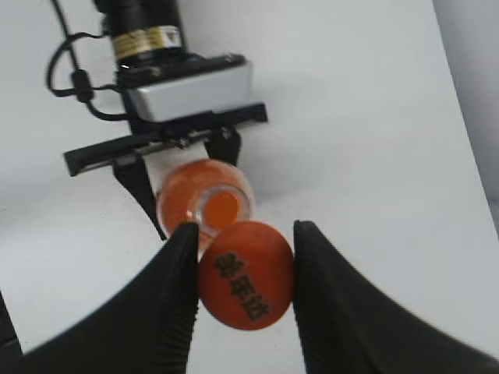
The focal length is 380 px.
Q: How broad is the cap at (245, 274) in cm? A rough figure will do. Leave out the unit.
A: 3
